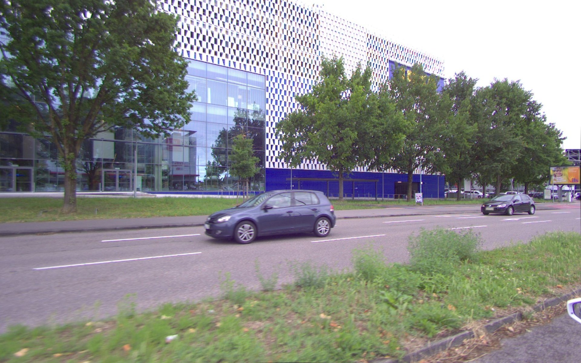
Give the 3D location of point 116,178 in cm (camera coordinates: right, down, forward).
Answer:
(-1842, -48, 3119)

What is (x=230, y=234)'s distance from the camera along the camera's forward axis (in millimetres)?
9525

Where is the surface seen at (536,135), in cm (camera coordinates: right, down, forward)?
(3863, -730, 4725)

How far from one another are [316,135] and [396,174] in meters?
31.8

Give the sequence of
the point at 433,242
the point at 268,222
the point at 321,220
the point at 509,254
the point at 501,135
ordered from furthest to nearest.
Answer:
the point at 501,135
the point at 321,220
the point at 268,222
the point at 509,254
the point at 433,242

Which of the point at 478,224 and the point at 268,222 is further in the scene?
the point at 478,224

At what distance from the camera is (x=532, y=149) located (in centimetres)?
4701

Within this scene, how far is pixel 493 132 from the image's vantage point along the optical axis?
3974cm

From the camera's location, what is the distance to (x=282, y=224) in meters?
8.81

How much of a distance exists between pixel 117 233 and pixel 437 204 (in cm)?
2713

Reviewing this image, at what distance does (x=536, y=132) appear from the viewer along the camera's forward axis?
46.6m

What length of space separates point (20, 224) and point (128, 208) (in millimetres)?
5905

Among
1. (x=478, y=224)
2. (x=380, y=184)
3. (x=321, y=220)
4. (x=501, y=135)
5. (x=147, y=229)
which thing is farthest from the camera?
(x=380, y=184)

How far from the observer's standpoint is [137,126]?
20.9 meters

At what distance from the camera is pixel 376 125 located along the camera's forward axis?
32.8m

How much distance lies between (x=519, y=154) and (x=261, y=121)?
41172mm

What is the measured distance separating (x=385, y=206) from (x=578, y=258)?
18.5 metres

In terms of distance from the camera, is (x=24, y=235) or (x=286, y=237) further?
(x=24, y=235)

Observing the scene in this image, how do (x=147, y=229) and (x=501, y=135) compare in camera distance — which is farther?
(x=501, y=135)

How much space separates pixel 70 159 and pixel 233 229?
42.0 feet

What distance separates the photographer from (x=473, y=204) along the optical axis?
29689 millimetres

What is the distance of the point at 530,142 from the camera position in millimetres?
45910

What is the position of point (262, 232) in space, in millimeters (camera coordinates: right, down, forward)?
(-855, 1339, 8453)
